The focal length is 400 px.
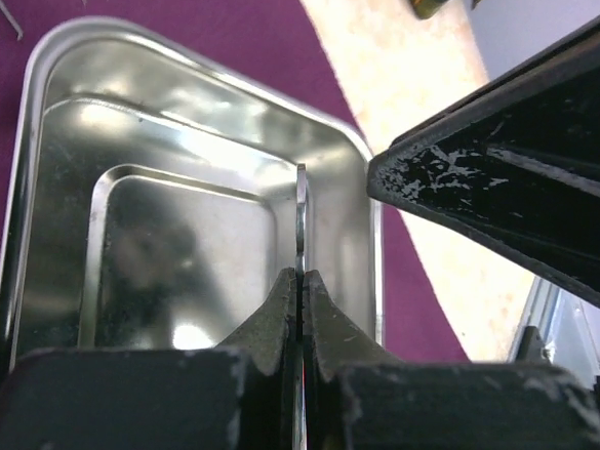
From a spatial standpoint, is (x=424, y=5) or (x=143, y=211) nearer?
(x=143, y=211)

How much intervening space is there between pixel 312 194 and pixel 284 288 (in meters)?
0.119

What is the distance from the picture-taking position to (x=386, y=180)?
4.37 inches

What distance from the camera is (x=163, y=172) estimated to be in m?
0.178

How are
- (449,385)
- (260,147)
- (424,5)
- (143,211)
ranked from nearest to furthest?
(449,385)
(143,211)
(260,147)
(424,5)

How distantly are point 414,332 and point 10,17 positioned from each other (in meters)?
0.288

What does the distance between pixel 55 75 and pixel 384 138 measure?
0.761ft

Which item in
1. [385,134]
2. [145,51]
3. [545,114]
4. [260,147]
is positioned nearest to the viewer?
[545,114]

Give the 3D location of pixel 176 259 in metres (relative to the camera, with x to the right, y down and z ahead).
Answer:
(-0.054, 0.015, 0.177)

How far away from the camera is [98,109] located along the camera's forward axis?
0.530ft

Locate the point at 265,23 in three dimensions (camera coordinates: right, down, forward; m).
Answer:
(-0.020, -0.119, 0.235)

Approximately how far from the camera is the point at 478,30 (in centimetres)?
50.0

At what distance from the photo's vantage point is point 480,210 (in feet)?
0.330

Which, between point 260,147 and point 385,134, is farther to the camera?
point 385,134

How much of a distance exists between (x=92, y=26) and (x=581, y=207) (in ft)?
0.472

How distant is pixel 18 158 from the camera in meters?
0.105

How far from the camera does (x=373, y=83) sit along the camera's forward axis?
1.023 feet

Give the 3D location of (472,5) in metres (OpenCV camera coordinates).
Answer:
(0.175, -0.223, 0.406)

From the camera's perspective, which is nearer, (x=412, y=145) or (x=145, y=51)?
(x=412, y=145)

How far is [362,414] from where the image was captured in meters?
0.031

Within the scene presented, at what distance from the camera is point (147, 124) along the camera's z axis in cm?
17.5

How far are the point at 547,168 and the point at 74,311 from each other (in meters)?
0.156
